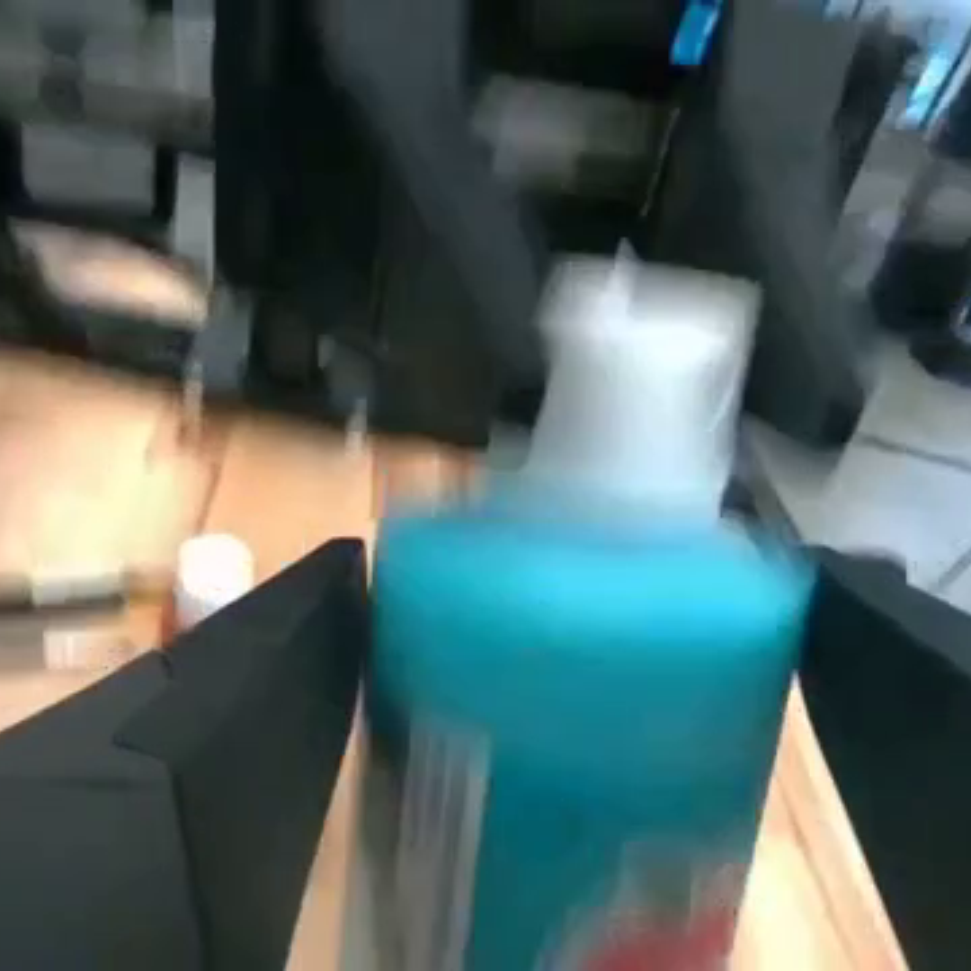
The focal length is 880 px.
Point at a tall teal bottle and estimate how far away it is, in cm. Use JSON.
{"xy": [586, 616], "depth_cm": 8.0}
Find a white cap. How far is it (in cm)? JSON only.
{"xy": [645, 325], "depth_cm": 8.7}
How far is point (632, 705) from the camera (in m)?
0.08
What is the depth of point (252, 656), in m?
0.07
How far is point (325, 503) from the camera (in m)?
0.54
